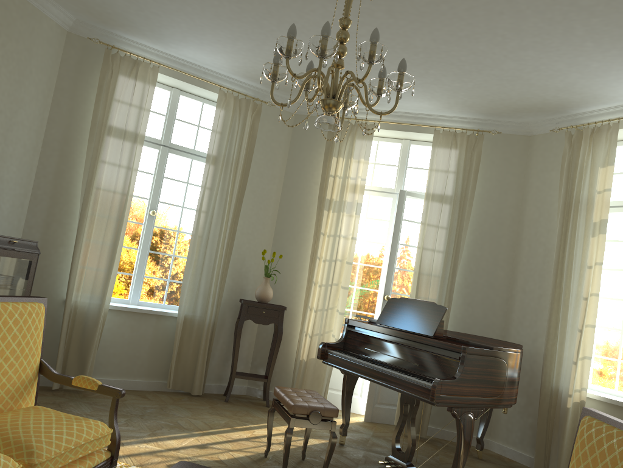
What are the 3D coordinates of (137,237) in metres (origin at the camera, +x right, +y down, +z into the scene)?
(-1.96, 0.04, 6.08)

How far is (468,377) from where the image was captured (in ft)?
12.7

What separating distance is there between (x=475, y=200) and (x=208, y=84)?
333cm

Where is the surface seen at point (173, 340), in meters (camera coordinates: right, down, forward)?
(-1.53, 1.19, 5.99)

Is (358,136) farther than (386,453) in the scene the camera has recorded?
Yes

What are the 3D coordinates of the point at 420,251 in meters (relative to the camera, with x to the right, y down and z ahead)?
(1.22, 0.20, 6.06)

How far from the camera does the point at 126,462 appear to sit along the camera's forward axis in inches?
145

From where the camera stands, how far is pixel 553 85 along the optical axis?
197 inches

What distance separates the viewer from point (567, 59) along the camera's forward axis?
4.49m

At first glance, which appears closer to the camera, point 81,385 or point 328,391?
point 81,385

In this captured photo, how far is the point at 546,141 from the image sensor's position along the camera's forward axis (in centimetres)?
595

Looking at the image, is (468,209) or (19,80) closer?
(19,80)

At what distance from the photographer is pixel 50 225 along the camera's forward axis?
533cm

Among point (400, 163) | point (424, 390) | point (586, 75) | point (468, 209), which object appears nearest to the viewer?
point (424, 390)

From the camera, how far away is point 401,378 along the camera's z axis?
4.06 meters

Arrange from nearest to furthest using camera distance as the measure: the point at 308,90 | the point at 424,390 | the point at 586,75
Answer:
the point at 308,90, the point at 424,390, the point at 586,75

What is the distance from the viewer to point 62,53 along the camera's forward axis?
5.38 metres

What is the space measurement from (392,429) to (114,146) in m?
4.23

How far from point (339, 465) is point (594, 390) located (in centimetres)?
269

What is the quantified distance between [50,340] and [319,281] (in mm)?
2859

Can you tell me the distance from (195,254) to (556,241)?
3790mm

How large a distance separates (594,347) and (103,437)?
4.73 m

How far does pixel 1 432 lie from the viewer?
7.49ft
